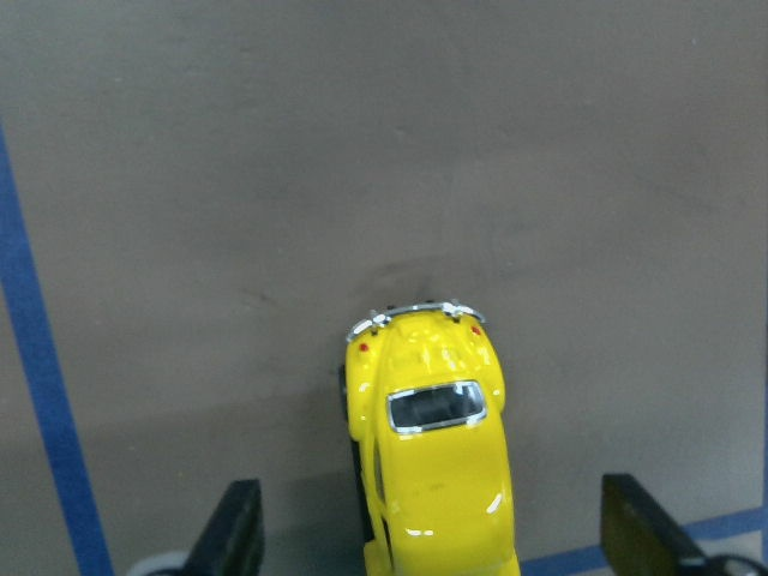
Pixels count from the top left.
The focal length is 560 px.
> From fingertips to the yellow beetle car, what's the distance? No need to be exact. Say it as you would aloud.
Four centimetres.
